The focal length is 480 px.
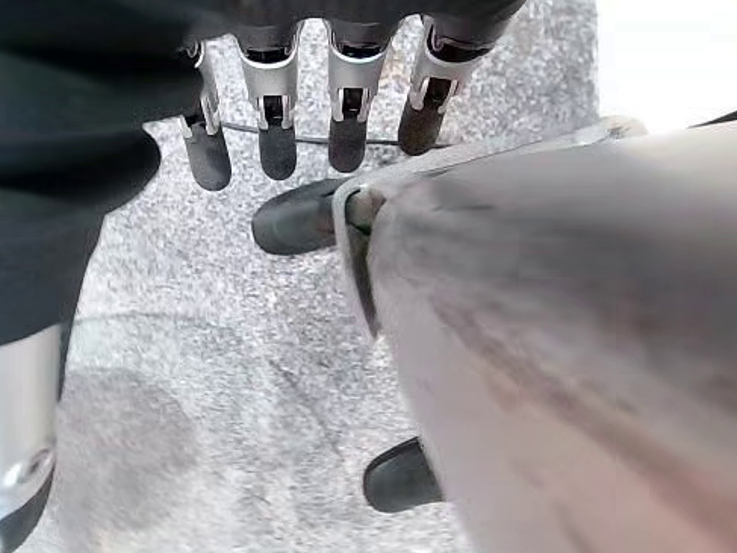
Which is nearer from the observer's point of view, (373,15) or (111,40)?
(111,40)

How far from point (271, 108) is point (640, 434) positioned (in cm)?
12.8

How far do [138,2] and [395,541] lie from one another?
702 mm

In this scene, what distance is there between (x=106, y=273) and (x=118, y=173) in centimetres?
56.3

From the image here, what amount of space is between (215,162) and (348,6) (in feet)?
0.29

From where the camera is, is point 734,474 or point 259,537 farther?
point 259,537

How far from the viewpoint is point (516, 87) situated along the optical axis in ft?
1.84

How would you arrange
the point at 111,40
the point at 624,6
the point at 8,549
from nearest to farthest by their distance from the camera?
the point at 111,40 → the point at 8,549 → the point at 624,6

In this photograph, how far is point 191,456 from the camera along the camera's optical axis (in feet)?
1.95

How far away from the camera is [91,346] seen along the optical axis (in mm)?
556

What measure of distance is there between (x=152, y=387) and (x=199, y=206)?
23.4 centimetres

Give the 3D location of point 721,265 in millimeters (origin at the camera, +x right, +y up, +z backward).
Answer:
(76, 2, -117)

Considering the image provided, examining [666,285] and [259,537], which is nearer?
[666,285]

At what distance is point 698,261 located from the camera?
0.394 feet

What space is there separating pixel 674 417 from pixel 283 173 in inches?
5.71

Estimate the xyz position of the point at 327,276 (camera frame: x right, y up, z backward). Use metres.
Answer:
(-0.050, 0.000, -0.574)

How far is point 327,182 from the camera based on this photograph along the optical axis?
21.90 inches

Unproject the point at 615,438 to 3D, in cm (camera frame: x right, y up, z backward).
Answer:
(5.0, -3.3, -10.7)

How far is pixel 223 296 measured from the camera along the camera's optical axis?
56.3cm

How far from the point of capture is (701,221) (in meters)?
0.13

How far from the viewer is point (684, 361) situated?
0.11 meters

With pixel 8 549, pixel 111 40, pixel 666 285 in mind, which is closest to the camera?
pixel 111 40

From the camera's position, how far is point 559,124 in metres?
0.57
